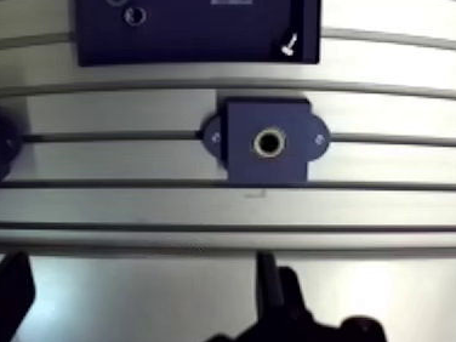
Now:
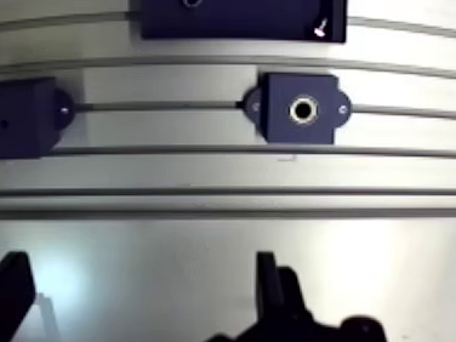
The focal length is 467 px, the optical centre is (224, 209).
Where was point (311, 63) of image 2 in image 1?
[281, 85]
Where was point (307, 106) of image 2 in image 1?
[274, 137]
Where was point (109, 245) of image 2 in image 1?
[67, 281]
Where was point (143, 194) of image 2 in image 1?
[99, 229]
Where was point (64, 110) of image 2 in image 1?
[9, 142]
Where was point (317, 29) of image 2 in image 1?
[285, 47]
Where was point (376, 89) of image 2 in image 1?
[360, 113]
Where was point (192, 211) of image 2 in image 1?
[151, 248]
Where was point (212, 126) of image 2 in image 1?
[169, 158]
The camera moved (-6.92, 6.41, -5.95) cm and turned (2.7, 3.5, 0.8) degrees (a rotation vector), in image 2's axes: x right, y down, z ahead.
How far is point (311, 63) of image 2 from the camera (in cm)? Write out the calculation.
Match in image 1: (281, 85)
Lens distortion: too large to triangulate
Depth ≈ 49.0 cm
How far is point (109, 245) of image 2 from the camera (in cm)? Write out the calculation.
Match in image 1: (67, 281)
Lens distortion: too large to triangulate
Depth ≈ 54.4 cm
